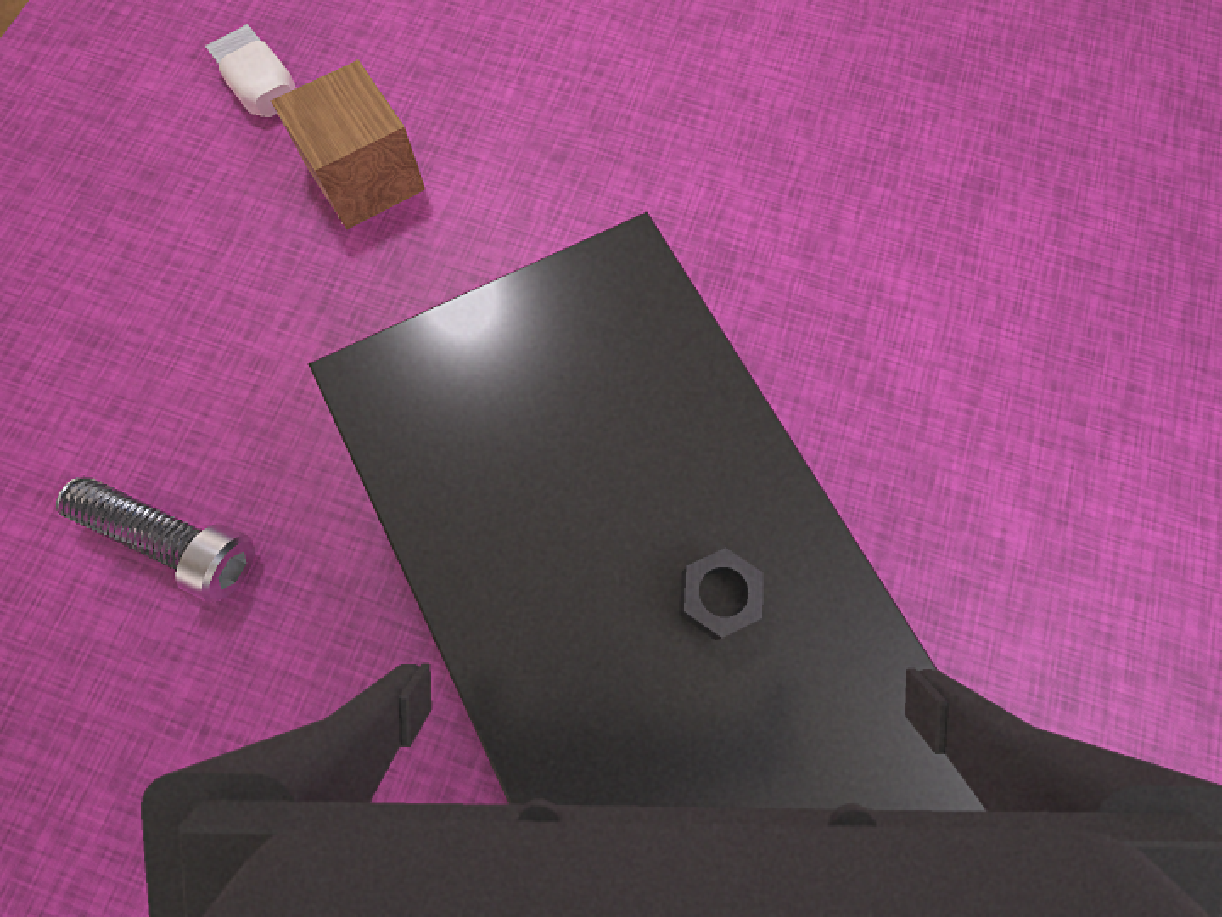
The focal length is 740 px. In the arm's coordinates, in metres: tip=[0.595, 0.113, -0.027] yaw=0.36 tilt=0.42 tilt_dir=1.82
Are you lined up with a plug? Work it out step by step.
Plug: at (252, 70)
Spot straight below the gripper: (647, 688)
Gap right in the picture ≈ -0.159 m
Gap up in the picture ≈ 0.245 m
Picture right, in the arm's axes = (cos(yaw), sin(yaw)) = (cos(0.36), sin(0.36)) = (0.936, 0.352)
Picture up, in the arm's axes = (-sin(yaw), cos(yaw)) = (-0.352, 0.936)
Move = gap right × picture right + gap up × picture up = -0.159 × (0.936, 0.352) + 0.245 × (-0.352, 0.936) = (-0.235, 0.173) m
New position = tip + move = (0.595, 0.113) + (-0.235, 0.173) = (0.360, 0.286) m
Length of the move = √((-0.235)² + 0.173²) = 0.292 m
Lined up (within 0.02 m)? 0.292 ≥ 0.02, so no
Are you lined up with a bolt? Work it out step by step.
Bolt: at (162, 537)
Spot straight below the gripper: (647, 688)
Gap right in the picture ≈ -0.160 m
Gap up in the picture ≈ 0.047 m
Picture right, in the arm's axes = (cos(yaw), sin(yaw)) = (cos(0.36), sin(0.36)) = (0.936, 0.352)
Picture up, in the arm's axes = (-sin(yaw), cos(yaw)) = (-0.352, 0.936)
Move = gap right × picture right + gap up × picture up = -0.160 × (0.936, 0.352) + 0.047 × (-0.352, 0.936) = (-0.166, -0.012) m
New position = tip + move = (0.595, 0.113) + (-0.166, -0.012) = (0.429, 0.101) m
Length of the move = √((-0.166)² + (-0.012)²) = 0.166 m
Lined up (within 0.02 m)? 0.166 ≥ 0.02, so no
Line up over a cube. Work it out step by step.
Cube: at (352, 143)
Spot straight below the gripper: (647, 688)
Gap right in the picture ≈ -0.106 m
Gap up in the picture ≈ 0.193 m
Picture right, in the arm's axes = (cos(yaw), sin(yaw)) = (cos(0.36), sin(0.36)) = (0.936, 0.352)
Picture up, in the arm's axes = (-sin(yaw), cos(yaw)) = (-0.352, 0.936)
Move = gap right × picture right + gap up × picture up = -0.106 × (0.936, 0.352) + 0.193 × (-0.352, 0.936) = (-0.167, 0.143) m
New position = tip + move = (0.595, 0.113) + (-0.167, 0.143) = (0.428, 0.256) m
Length of the move = √((-0.167)² + 0.143²) = 0.220 m
Lined up before the move (within 0.02 m)? 0.220 ≥ 0.02, so no
